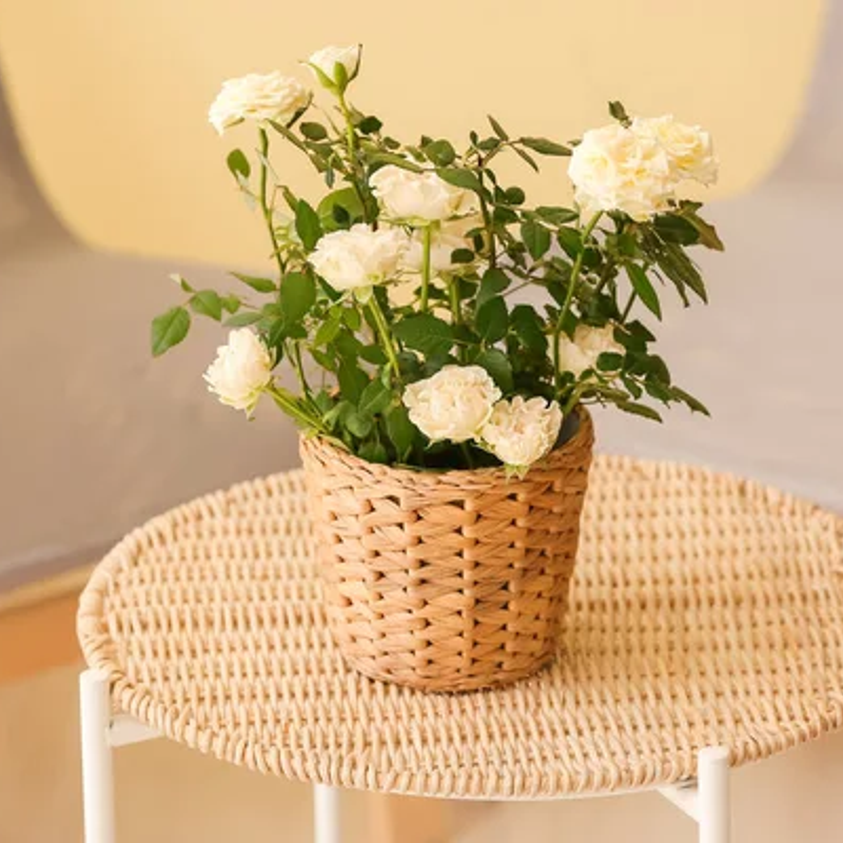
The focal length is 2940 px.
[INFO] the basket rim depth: 1.35 metres
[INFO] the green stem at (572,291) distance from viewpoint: 1.36 metres
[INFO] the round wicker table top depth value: 1.40 metres
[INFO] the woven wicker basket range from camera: 1.38 metres
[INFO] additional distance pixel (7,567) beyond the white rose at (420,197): 0.48 metres
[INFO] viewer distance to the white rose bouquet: 1.37 metres
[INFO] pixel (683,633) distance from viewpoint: 1.49 metres
